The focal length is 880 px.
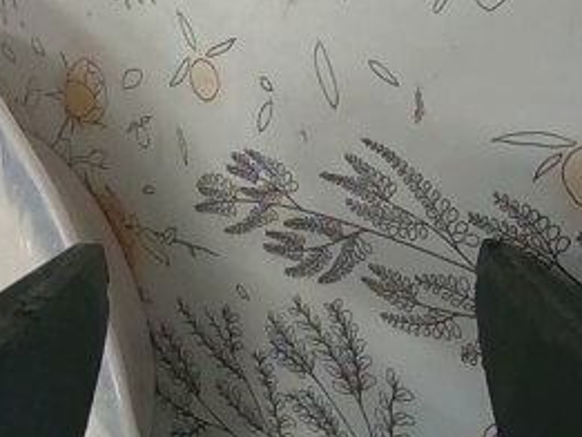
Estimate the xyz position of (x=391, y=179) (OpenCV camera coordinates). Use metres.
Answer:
(0.019, -0.007, 0.163)

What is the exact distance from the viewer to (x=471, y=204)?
15.3 centimetres

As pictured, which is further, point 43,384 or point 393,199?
point 393,199

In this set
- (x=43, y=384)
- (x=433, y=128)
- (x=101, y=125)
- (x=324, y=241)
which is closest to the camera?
(x=43, y=384)

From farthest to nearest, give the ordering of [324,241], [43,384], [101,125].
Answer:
[101,125] > [324,241] > [43,384]

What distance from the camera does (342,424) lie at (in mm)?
191

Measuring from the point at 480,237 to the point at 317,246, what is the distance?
0.04m

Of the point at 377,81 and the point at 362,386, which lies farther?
the point at 362,386

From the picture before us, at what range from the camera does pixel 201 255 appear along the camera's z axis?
207 millimetres

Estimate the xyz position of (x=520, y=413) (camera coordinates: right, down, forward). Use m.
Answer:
(0.032, 0.027, 0.124)

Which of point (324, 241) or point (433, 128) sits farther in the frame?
point (324, 241)

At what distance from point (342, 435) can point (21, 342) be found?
0.332 ft

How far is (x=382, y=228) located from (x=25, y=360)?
3.12 inches

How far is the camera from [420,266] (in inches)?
6.47

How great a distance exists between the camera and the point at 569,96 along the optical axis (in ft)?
0.44

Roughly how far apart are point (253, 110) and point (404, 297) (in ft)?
0.16

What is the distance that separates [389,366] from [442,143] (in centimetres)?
4.9

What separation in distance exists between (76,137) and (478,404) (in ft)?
0.41

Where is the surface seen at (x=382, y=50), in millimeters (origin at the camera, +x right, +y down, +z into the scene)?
(17, -30, 156)

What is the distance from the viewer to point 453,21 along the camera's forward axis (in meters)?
0.14

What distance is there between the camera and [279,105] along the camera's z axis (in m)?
0.18

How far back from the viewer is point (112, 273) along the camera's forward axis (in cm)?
21.6

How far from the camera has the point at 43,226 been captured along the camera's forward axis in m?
0.17
